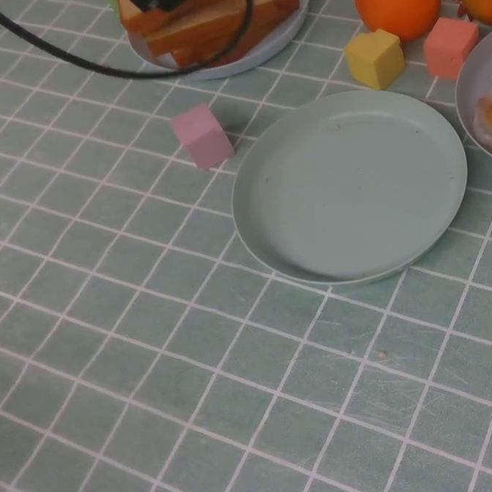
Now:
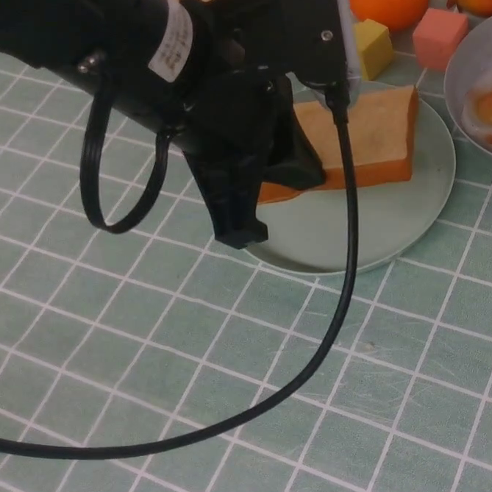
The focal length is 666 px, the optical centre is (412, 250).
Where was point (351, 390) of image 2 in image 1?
[365, 398]
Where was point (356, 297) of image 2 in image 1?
[369, 306]
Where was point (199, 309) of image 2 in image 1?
[213, 318]
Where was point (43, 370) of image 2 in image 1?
[60, 379]
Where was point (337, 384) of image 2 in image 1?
[351, 393]
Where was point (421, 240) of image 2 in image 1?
[433, 248]
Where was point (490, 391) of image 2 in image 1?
out of view
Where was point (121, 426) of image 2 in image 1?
[137, 435]
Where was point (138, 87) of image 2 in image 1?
moved
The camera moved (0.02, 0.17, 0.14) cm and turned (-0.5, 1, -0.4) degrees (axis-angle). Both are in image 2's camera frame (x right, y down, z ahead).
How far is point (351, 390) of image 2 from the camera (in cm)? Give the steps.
Match in image 1: (365, 398)
Lens distortion: small
Corrected for the turn = (365, 398) rotated by (0.5, -1, 0.4) degrees = (352, 392)
Shift in y = 392 - 390 = 2 px, too small to triangulate
Depth ≈ 44.2 cm
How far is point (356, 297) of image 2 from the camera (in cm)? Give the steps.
Match in image 1: (369, 306)
Lens distortion: small
Corrected for the turn = (369, 306) rotated by (0.5, -1, 0.4) degrees = (357, 300)
Shift in y = 300 - 297 = 3 px, too small to triangulate
Depth ≈ 47.9 cm
